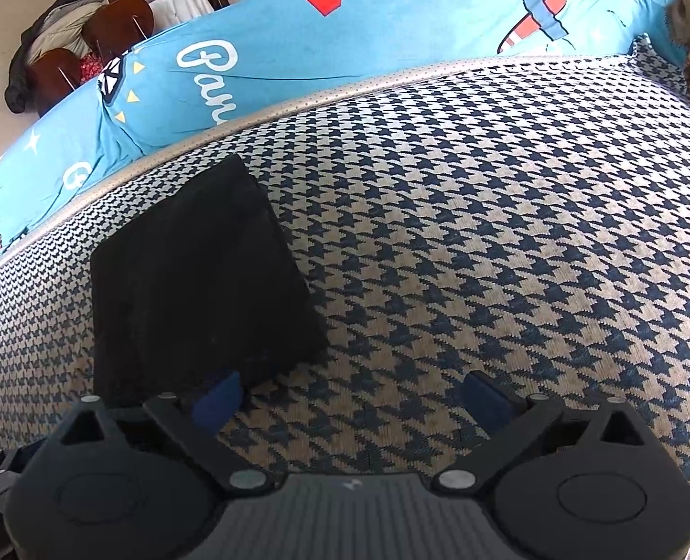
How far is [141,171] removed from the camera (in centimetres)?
44.5

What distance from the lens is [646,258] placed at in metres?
0.18

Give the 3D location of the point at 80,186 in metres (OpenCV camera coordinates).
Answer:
(-0.447, -0.161, 0.464)

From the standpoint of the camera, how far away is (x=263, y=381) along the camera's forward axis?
205 mm

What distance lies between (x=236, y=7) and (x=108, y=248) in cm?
35.8

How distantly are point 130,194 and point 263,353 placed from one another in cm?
37.2

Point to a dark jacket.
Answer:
[20, 76]

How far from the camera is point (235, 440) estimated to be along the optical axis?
0.18 m

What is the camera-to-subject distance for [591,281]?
181 mm

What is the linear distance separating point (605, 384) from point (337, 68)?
1.496 ft

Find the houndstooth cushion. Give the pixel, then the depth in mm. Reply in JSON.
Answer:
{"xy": [491, 245], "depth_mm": 226}

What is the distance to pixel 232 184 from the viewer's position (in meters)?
0.28

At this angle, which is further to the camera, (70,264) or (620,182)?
(70,264)

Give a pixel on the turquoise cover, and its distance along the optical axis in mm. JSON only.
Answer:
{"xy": [348, 45], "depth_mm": 398}

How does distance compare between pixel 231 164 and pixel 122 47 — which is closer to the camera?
pixel 231 164

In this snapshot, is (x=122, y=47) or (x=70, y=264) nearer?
(x=70, y=264)

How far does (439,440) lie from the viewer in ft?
0.52

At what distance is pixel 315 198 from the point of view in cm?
30.1

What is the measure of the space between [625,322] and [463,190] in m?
0.16

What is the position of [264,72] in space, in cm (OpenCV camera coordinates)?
(-10.8, -27.8, 41.1)
